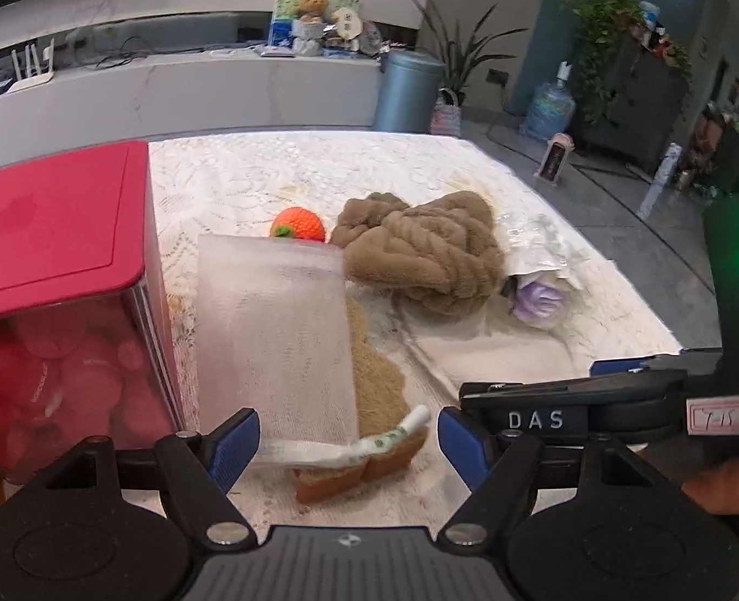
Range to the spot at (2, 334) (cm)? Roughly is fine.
9 centimeters
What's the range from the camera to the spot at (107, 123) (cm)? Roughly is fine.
122 centimeters
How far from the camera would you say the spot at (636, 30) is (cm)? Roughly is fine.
175 centimeters
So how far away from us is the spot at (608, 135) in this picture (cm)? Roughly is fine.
229 centimeters
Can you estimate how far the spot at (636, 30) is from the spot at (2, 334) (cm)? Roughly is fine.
304 centimeters
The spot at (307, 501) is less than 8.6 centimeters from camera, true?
no
